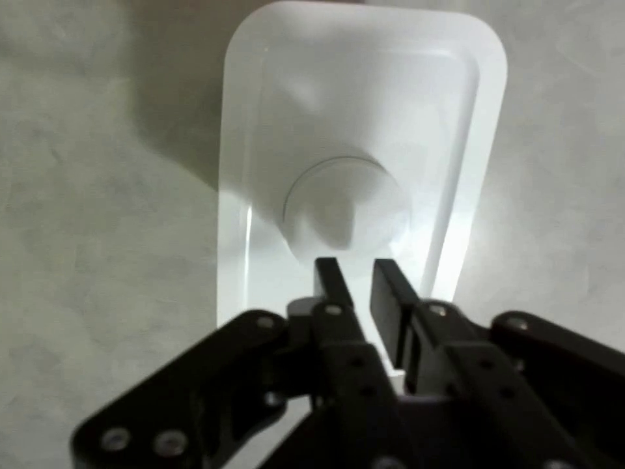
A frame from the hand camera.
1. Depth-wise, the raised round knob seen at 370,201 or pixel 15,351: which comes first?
the raised round knob seen at 370,201
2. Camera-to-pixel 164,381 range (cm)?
9.5 cm
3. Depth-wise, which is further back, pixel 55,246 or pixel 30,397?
pixel 30,397
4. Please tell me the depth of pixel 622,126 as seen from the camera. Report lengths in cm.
35.5 cm
